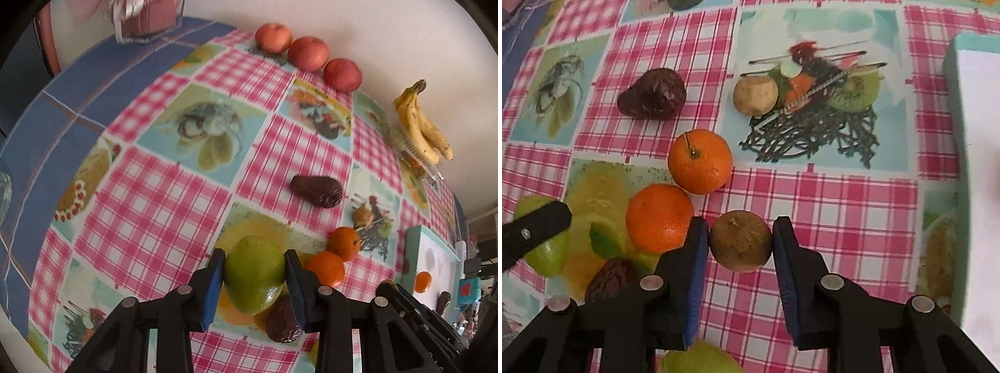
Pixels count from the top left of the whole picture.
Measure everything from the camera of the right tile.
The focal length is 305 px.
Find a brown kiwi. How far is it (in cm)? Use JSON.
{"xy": [741, 239], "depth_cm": 11.6}
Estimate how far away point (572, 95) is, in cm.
25.1
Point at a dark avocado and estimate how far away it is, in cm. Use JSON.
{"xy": [653, 93], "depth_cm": 18.2}
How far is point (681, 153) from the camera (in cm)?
16.1
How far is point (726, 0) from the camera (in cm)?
22.8
